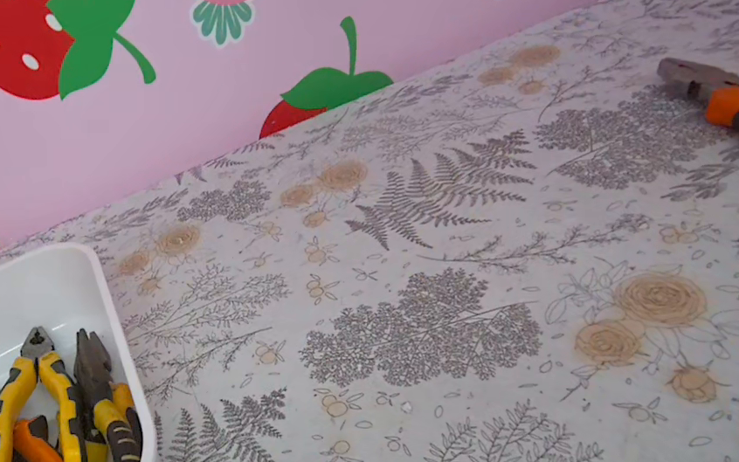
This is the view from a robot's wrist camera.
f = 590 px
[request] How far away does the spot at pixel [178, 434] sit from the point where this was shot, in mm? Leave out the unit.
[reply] 320
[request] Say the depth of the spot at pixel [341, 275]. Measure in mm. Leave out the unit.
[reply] 406
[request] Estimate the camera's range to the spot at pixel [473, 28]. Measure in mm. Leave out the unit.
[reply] 651
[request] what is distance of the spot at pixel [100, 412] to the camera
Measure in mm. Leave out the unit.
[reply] 284
